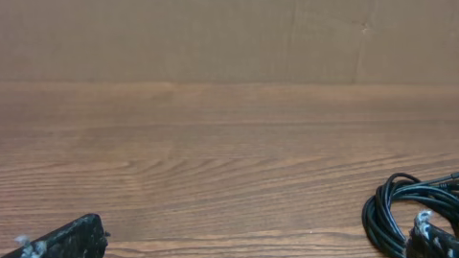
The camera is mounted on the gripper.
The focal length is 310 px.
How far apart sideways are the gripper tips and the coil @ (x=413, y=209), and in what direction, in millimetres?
170 to the right

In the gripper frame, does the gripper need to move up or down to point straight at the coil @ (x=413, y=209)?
down

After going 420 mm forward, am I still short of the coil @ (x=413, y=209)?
No.

